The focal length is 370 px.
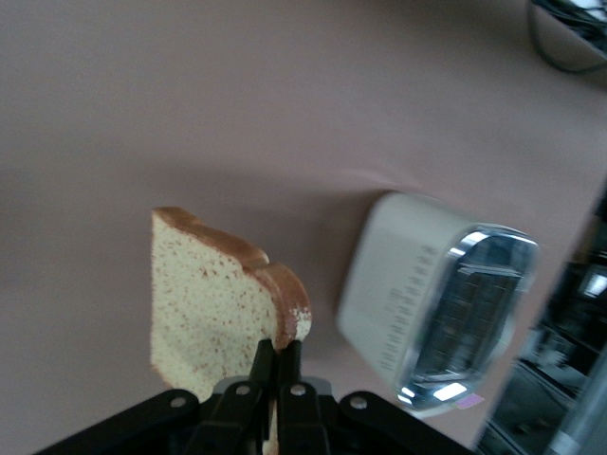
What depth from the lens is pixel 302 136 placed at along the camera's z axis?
46.9 cm

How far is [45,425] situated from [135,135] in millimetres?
381

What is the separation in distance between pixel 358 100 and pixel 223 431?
461 millimetres

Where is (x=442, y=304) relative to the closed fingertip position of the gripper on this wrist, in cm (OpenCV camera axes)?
(16.6, 2.6, 25.1)

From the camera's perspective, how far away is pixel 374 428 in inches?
3.83

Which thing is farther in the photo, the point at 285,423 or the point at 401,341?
the point at 401,341

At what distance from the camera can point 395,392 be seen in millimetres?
451

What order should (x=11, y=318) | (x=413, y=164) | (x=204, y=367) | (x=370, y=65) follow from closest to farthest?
(x=204, y=367) < (x=11, y=318) < (x=370, y=65) < (x=413, y=164)

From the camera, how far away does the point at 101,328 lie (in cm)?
44.6

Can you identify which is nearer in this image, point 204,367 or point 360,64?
point 204,367

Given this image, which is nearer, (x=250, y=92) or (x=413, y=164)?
(x=250, y=92)

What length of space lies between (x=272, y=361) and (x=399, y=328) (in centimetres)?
34.3

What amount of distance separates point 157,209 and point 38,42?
264mm

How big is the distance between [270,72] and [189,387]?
0.356 metres

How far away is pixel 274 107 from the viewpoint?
444 millimetres

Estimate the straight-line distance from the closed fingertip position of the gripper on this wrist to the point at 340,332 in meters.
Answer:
0.459

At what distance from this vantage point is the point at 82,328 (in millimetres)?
436

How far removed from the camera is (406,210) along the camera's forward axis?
0.487 m

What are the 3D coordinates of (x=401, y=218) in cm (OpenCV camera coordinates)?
(12.7, -1.4, 48.5)

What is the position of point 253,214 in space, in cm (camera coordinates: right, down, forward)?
(-6.8, -1.9, 47.8)

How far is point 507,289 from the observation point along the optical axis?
1.515 feet

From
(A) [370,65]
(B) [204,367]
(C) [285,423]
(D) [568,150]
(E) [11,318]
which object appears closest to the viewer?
(C) [285,423]

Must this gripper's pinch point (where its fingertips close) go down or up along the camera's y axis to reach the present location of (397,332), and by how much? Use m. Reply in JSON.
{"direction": "down", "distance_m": 0.068}

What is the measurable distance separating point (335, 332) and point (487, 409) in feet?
1.843

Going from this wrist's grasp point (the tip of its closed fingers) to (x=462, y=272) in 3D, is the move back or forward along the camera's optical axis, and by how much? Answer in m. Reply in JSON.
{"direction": "forward", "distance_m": 0.244}

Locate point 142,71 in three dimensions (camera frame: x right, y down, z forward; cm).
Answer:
(-16.9, -16.3, 37.7)

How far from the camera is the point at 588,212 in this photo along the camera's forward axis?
783 mm
